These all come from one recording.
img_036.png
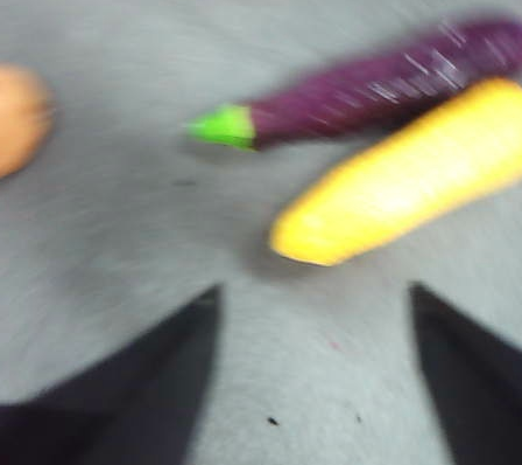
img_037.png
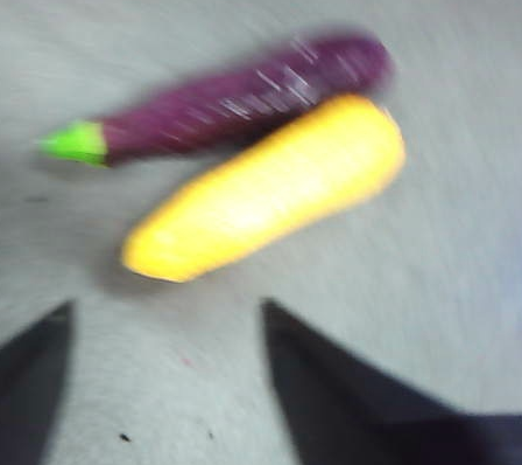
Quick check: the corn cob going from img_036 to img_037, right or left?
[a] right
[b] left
b
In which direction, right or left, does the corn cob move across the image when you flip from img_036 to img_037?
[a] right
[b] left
b
